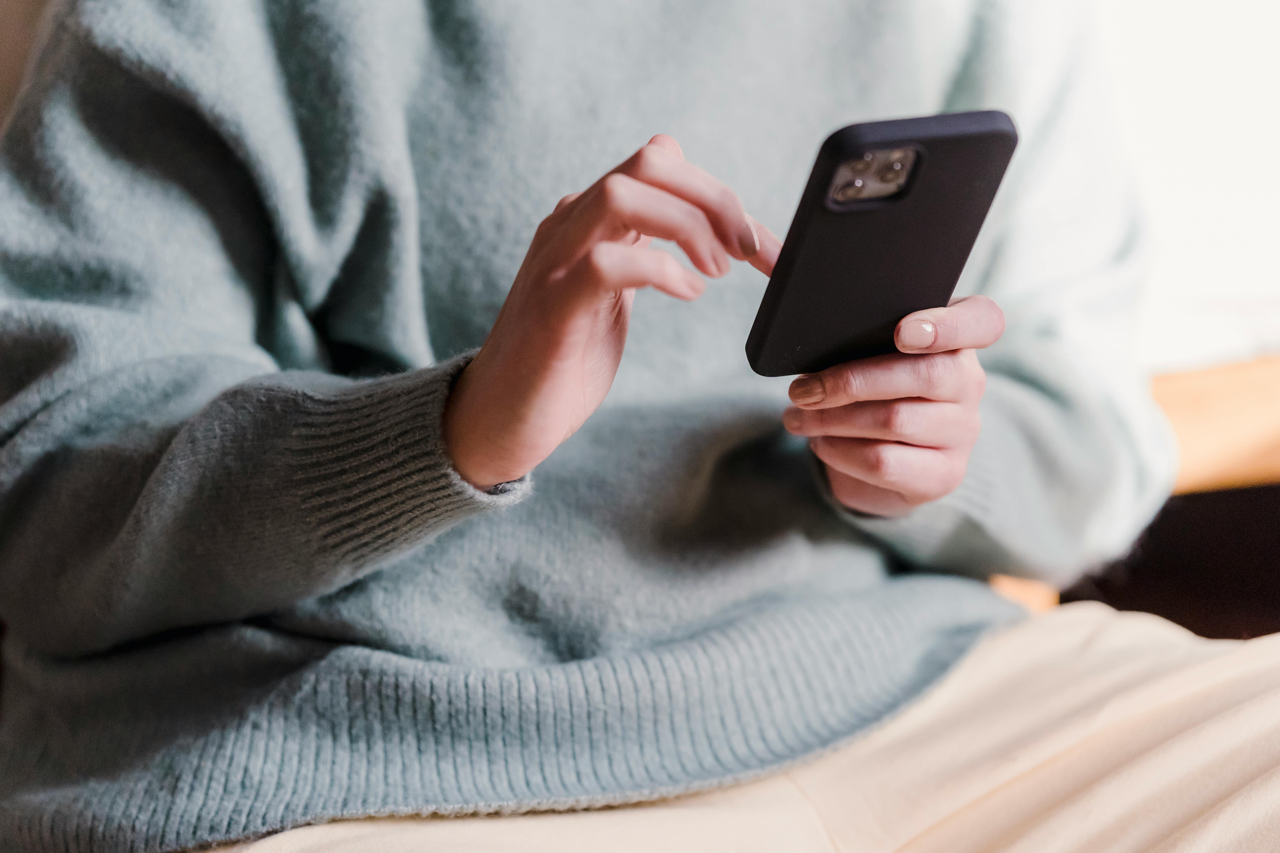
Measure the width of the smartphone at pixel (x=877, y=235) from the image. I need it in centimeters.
Roughly 8.0 centimeters
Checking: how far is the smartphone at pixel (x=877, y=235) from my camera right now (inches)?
Roughly 20.2 inches
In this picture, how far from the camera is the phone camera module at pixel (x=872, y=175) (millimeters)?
Roughly 485 millimeters
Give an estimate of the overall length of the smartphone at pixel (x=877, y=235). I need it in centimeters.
Roughly 15.4 centimeters
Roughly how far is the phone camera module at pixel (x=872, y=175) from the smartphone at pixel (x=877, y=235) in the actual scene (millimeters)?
Roughly 36 millimeters
